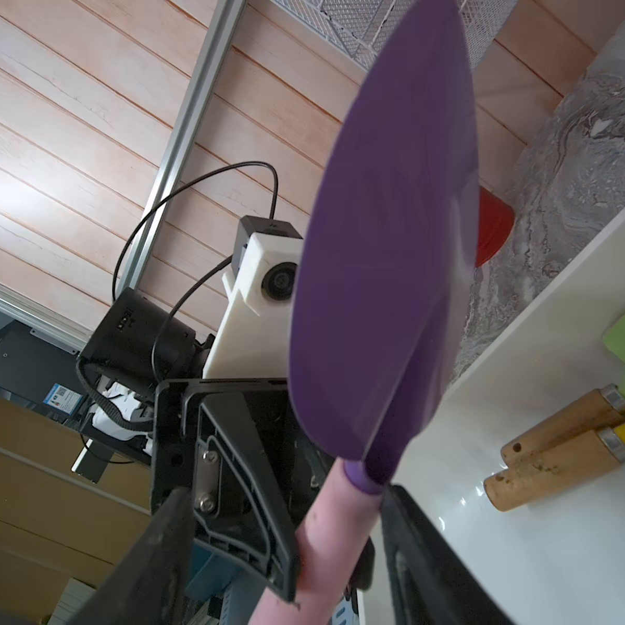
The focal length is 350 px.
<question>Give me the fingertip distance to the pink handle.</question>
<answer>0.015 m.</answer>
